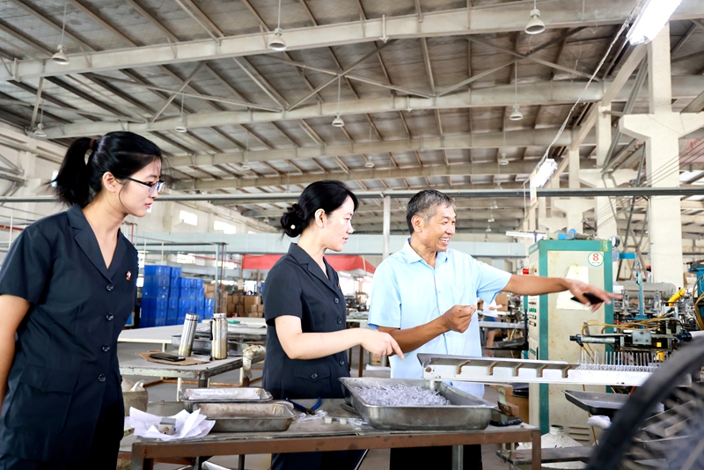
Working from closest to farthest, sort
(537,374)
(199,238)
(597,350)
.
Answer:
(537,374), (597,350), (199,238)

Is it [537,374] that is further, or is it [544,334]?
[544,334]

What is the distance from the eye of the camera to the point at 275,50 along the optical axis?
6.22 m

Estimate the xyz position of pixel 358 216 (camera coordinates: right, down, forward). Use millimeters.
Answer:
(252, -689, 18609)

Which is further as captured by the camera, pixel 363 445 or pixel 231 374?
pixel 231 374

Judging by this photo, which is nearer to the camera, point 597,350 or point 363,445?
point 363,445

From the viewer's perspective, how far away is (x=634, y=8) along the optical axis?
5008mm

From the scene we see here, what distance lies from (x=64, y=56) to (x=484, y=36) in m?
5.80

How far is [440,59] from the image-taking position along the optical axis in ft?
25.3

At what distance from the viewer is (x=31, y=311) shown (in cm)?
117

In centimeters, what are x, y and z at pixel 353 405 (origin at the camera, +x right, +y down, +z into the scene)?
(0, 46, 130)

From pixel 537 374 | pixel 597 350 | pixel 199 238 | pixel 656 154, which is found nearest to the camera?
pixel 537 374

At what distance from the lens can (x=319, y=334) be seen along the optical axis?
1335mm

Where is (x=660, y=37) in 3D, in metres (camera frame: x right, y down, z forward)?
(3.72, -2.38, 5.88)

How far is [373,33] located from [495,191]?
4.16 m

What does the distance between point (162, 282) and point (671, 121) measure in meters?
8.37

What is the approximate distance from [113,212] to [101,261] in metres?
0.15

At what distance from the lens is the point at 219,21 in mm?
6594

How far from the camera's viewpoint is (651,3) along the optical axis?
3.63 m

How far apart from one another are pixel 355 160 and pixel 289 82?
14.5 ft

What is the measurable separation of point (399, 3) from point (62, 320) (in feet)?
19.9

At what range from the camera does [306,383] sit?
150 cm

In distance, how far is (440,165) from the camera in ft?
42.8
